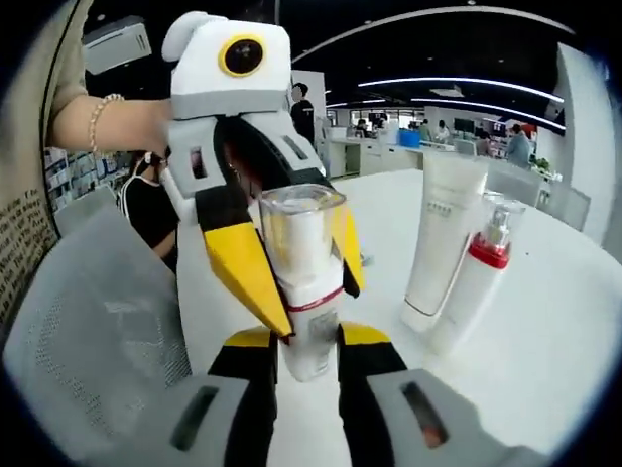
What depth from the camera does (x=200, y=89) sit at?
8.6 centimetres

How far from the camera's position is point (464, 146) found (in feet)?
8.173

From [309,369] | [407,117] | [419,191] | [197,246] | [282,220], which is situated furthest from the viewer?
[407,117]

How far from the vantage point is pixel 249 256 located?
0.079 metres

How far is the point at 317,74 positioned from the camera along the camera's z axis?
13.049ft

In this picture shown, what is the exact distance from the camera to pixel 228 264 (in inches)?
2.92

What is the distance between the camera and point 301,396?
0.148m

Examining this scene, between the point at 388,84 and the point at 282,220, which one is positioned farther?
the point at 388,84

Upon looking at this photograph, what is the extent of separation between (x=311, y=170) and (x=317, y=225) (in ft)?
0.183

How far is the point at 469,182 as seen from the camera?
12.5 centimetres

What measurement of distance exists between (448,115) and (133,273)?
6236 millimetres

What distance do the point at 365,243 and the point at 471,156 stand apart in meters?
3.315

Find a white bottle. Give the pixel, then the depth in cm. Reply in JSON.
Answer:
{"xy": [302, 293], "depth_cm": 7.9}

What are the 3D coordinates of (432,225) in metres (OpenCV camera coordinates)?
(0.104, -0.007, 0.160)

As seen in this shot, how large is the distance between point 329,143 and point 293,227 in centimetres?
388.3

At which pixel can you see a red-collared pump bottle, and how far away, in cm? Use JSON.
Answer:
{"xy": [477, 282], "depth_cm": 12.4}

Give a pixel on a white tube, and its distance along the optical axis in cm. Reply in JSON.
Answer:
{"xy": [447, 242], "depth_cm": 15.2}

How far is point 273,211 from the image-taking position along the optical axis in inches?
2.71

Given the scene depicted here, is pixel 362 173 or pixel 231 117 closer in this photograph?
pixel 231 117

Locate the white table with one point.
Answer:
(552, 353)

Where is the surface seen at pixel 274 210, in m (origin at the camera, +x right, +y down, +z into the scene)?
(-0.012, -0.008, 0.068)
